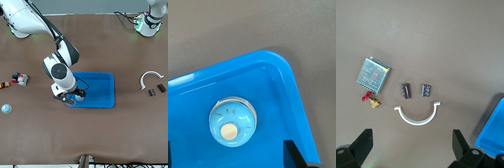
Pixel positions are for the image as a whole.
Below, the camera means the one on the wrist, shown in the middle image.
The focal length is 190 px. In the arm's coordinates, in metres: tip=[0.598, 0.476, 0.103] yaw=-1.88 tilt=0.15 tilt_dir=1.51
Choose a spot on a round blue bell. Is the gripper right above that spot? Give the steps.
Round blue bell: at (233, 122)
Going straight down, the gripper lands at: (237, 115)
Gap right in the picture ≈ -0.005 m
Gap up in the picture ≈ -0.007 m
Picture right, in the arm's axes = (cos(yaw), sin(yaw)) = (cos(-1.88), sin(-1.88)) = (-0.304, -0.953)
Picture up, in the arm's axes = (-sin(yaw), cos(yaw)) = (0.953, -0.304)
Move = gap right × picture right + gap up × picture up = -0.005 × (-0.304, -0.953) + (-0.007) × (0.953, -0.304) = (-0.005, 0.007) m
New position = tip + move = (0.598, 0.476) + (-0.005, 0.007) = (0.593, 0.483) m
Length of the move = √((-0.005)² + 0.007²) = 0.009 m
Lined up (within 0.02 m)? 0.009 < 0.02, so yes
